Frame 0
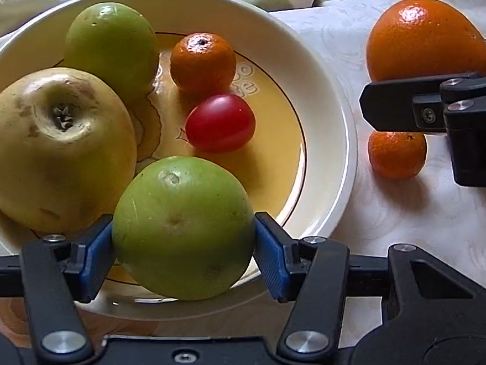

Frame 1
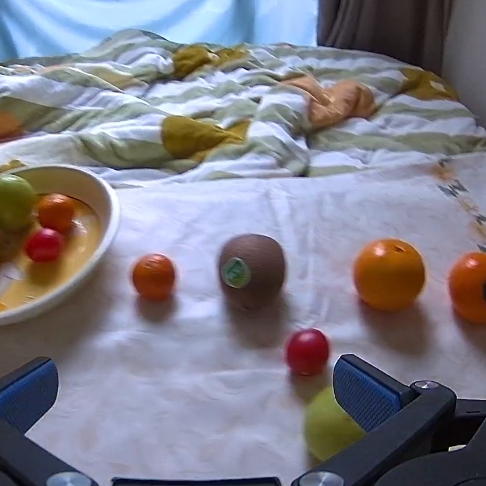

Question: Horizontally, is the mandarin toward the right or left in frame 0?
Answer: right

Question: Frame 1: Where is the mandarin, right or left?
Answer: left

